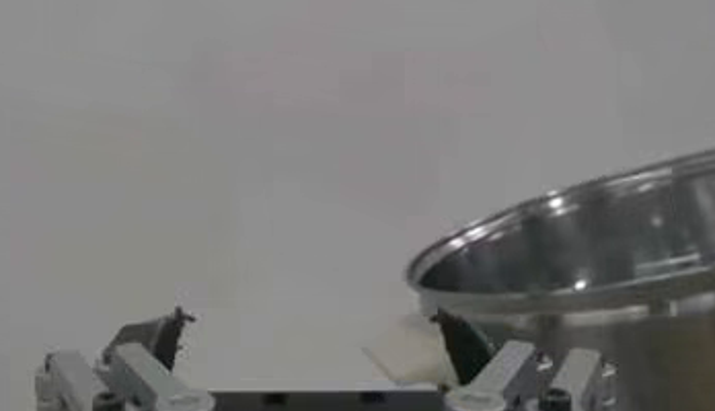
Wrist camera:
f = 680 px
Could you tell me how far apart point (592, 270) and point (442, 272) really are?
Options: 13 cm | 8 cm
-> 13 cm
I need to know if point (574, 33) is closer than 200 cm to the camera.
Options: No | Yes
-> Yes
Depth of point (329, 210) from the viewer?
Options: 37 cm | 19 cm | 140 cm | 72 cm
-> 72 cm
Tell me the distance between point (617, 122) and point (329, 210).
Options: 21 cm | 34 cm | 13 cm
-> 34 cm
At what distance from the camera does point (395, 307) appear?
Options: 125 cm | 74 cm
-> 74 cm
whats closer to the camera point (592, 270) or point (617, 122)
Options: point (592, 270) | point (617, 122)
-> point (592, 270)
